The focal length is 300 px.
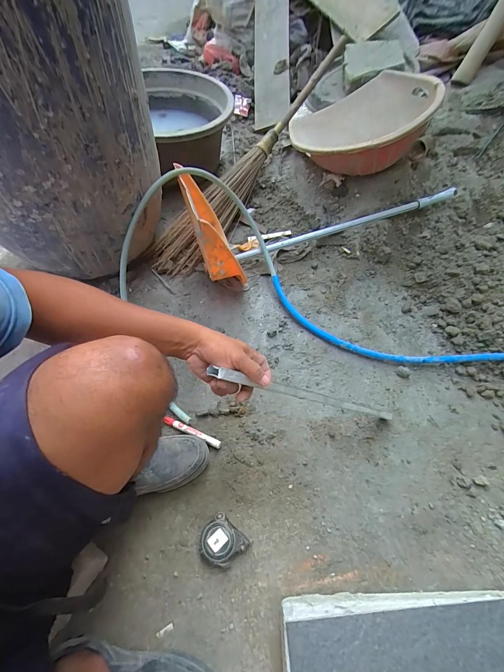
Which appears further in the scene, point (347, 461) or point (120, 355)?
point (347, 461)

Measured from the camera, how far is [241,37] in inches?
66.03

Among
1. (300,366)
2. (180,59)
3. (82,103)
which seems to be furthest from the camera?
(180,59)

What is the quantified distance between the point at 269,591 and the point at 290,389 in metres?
0.39

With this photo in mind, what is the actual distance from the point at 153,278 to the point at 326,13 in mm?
1718

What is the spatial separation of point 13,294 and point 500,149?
61.00 inches

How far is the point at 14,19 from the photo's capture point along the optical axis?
16.35 inches

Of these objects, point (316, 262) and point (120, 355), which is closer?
point (120, 355)

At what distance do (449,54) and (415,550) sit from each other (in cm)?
174.0

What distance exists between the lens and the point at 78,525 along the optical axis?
11.49 inches

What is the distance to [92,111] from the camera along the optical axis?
54.4 cm

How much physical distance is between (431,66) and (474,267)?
0.96 metres

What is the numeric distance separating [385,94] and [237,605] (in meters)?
1.49

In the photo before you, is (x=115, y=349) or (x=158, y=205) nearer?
(x=115, y=349)

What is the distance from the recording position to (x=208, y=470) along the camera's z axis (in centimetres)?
63.0

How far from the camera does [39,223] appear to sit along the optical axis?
64.6cm

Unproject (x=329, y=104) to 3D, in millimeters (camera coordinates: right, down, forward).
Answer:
(297, -882, 1137)

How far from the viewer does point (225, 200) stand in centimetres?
96.6

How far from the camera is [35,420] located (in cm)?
24.1

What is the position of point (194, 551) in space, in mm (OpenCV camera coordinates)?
(-107, 400, 555)

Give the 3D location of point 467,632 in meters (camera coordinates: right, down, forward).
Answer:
(0.311, 0.428, 0.431)

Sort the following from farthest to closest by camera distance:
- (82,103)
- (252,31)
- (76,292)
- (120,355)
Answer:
(252,31) → (82,103) → (76,292) → (120,355)

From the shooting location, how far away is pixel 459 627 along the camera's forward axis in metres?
0.43
